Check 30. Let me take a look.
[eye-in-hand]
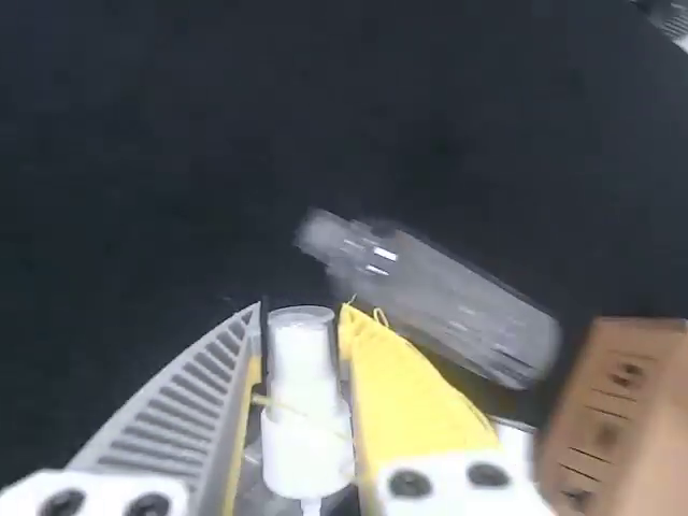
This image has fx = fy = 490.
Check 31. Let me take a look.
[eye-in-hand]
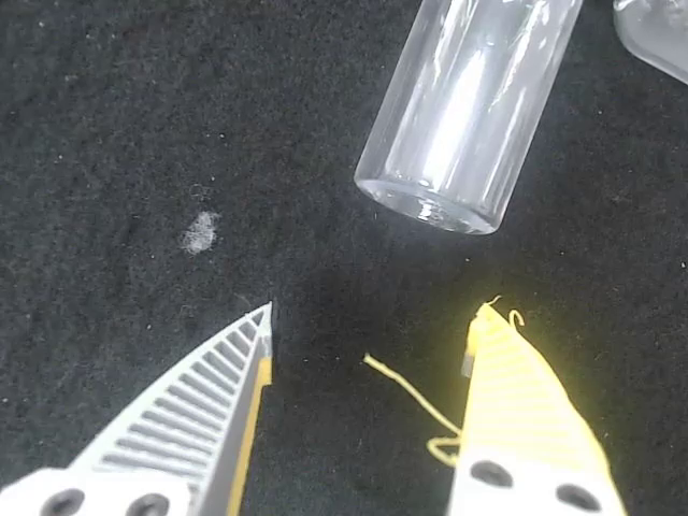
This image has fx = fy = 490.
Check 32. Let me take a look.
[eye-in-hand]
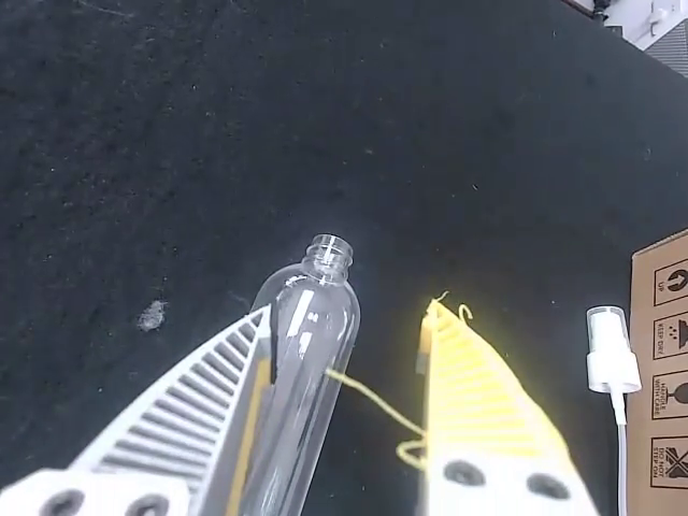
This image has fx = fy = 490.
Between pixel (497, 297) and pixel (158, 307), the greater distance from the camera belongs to pixel (497, 297).
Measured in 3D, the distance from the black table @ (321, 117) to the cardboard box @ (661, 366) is 214 millimeters.
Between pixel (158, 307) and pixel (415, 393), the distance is 116 millimeters.
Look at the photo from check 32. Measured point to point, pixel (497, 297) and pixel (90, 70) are 228 millimeters apart.
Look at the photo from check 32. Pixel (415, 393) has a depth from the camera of 218 millimeters.
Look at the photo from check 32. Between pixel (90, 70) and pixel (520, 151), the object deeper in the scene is pixel (520, 151).
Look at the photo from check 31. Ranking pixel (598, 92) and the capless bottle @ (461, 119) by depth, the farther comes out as pixel (598, 92).
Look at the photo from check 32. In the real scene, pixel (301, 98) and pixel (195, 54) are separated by 59 millimeters, point to point.
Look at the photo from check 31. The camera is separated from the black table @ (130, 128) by 147 millimeters.
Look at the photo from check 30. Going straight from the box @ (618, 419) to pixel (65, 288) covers 233 millimeters.
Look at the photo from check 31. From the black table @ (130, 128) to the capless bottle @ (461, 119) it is 96 millimeters.
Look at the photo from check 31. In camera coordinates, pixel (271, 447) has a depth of 152 millimeters.
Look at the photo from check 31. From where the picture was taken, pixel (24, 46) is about 144 millimeters away.
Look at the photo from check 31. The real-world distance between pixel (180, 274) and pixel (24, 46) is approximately 81 millimeters.
